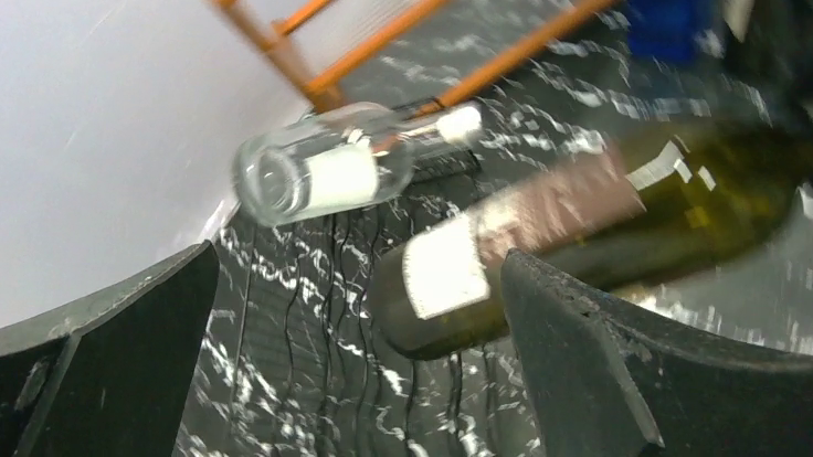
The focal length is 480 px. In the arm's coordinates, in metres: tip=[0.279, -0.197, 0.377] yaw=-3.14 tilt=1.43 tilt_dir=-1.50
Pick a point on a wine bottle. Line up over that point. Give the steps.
Wine bottle: at (648, 209)
Spot straight below the gripper: (456, 345)
Offset right in the picture ≈ 0.098 m
Offset up in the picture ≈ 0.040 m
Picture right, in the arm's axes = (cos(yaw), sin(yaw)) = (cos(-3.14), sin(-3.14)) = (-1.000, -0.002)
Picture up, in the arm's axes = (-sin(yaw), cos(yaw)) = (0.002, -1.000)
Move = offset right × picture right + offset up × picture up = 0.098 × (-1.000, -0.002) + 0.040 × (0.002, -1.000) = (-0.098, -0.040) m
New position = tip + move = (0.279, -0.197) + (-0.098, -0.040) = (0.181, -0.237) m
Length of the move = √((-0.098)² + (-0.040)²) = 0.106 m
Lined up to begin with (within 0.02 m)? 0.106 ≥ 0.02, so no
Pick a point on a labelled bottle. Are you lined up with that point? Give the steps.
Labelled bottle: at (330, 165)
Spot straight below the gripper: (456, 345)
Offset right in the picture ≈ -0.115 m
Offset up in the picture ≈ 0.187 m
Picture right, in the arm's axes = (cos(yaw), sin(yaw)) = (cos(-3.14), sin(-3.14)) = (-1.000, -0.002)
Picture up, in the arm's axes = (-sin(yaw), cos(yaw)) = (0.002, -1.000)
Move = offset right × picture right + offset up × picture up = -0.115 × (-1.000, -0.002) + 0.187 × (0.002, -1.000) = (0.115, -0.187) m
New position = tip + move = (0.279, -0.197) + (0.115, -0.187) = (0.394, -0.384) m
Length of the move = √(0.115² + (-0.187)²) = 0.220 m
Lined up (within 0.02 m)? 0.220 ≥ 0.02, so no
